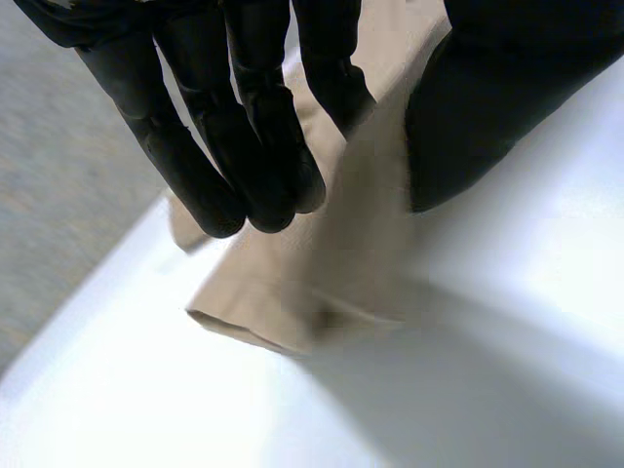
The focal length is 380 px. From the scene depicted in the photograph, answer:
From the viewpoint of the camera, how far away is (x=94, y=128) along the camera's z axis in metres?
0.586

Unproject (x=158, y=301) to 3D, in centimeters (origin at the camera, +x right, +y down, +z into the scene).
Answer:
(-17.5, 7.3, 43.3)

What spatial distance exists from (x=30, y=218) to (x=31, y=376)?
0.228m

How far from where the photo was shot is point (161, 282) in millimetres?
458

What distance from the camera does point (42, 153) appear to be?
0.558m

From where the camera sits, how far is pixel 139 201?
25.37 inches

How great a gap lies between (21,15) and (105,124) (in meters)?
0.162

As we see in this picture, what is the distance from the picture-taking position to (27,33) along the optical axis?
20.52 inches

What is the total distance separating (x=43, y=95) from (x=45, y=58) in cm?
5.1

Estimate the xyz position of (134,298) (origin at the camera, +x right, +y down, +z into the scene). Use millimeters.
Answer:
(-224, 77, 477)

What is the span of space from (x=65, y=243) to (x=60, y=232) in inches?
0.73

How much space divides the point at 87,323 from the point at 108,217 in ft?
0.612

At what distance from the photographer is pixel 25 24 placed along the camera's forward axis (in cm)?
51.8

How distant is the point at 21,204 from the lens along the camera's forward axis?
0.560 m

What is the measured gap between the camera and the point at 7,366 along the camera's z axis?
23.21 inches

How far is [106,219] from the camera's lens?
624 mm

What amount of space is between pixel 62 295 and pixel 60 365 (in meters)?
0.169

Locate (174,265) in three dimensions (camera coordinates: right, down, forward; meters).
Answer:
(-0.169, 0.035, 0.466)
